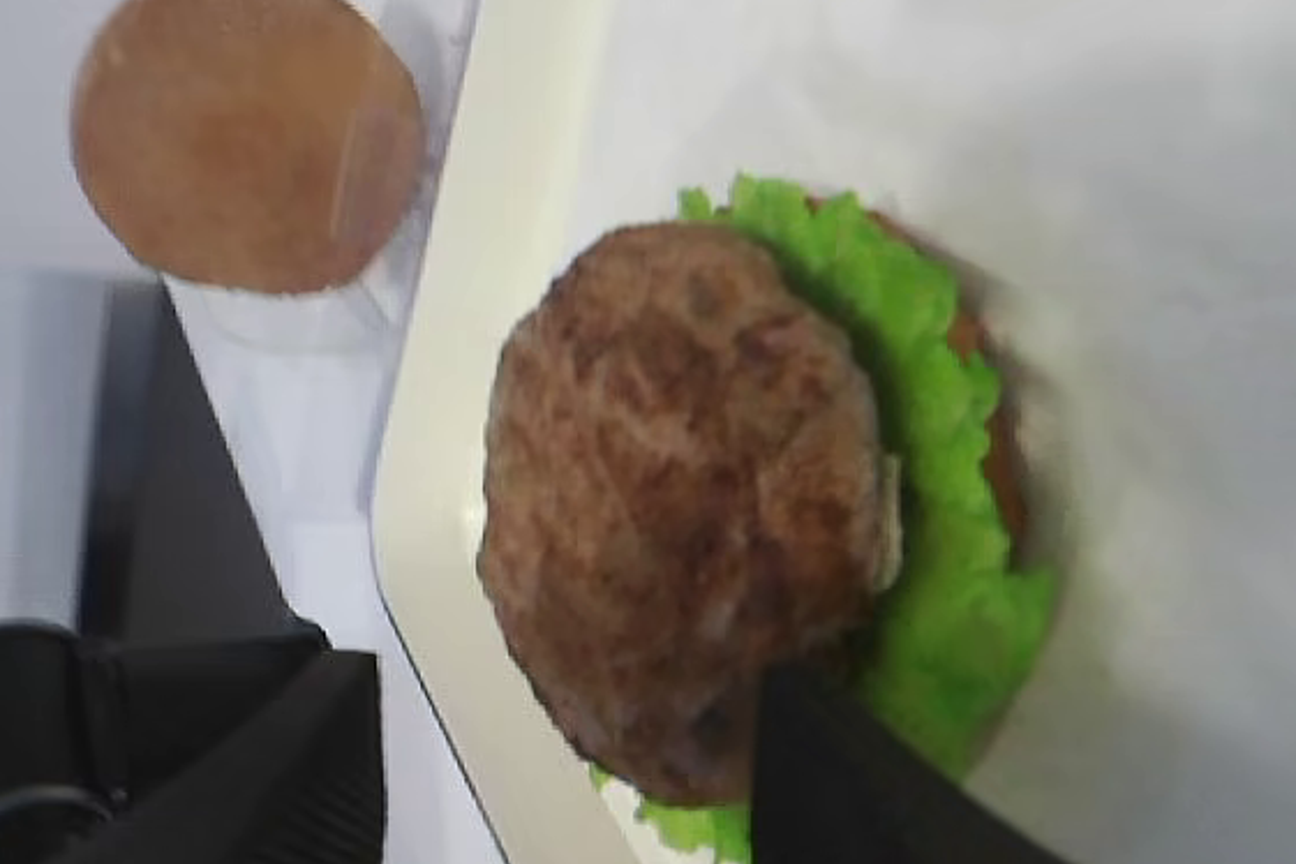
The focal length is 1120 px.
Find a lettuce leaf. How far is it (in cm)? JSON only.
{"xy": [964, 620], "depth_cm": 14.2}
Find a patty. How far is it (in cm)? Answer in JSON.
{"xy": [687, 504], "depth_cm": 15.8}
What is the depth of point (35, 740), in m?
0.424
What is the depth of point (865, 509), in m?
0.138
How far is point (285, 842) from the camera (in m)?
0.086
